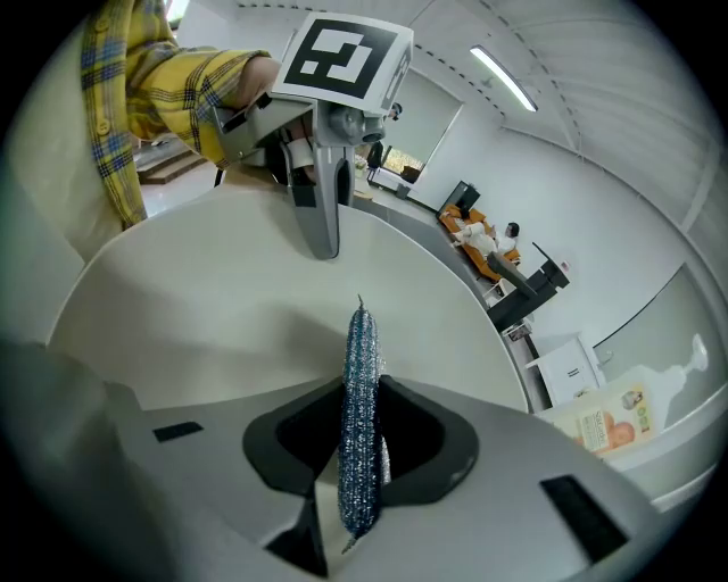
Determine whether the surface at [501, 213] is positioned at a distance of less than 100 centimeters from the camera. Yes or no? no
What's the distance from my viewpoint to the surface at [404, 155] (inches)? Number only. 113.0
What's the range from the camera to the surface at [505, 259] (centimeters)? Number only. 24.5
